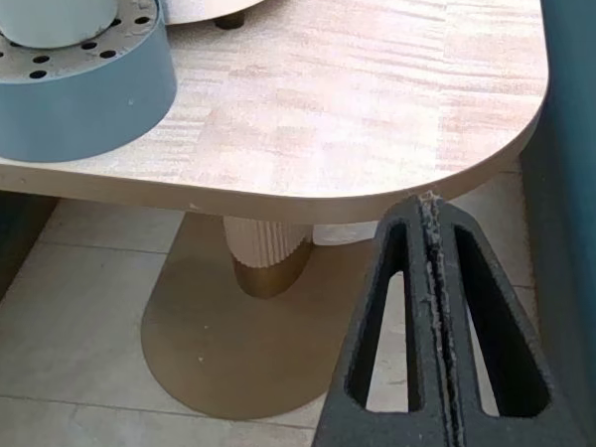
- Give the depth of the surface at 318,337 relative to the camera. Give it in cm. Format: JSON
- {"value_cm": 112.1}
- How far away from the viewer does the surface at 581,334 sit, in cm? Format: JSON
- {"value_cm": 68.4}
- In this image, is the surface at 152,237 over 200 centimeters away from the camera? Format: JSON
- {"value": false}
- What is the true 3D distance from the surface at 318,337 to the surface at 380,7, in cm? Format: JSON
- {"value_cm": 75.0}
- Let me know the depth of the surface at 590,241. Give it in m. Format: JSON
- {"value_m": 0.723}
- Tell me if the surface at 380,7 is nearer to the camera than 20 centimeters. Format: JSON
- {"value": false}
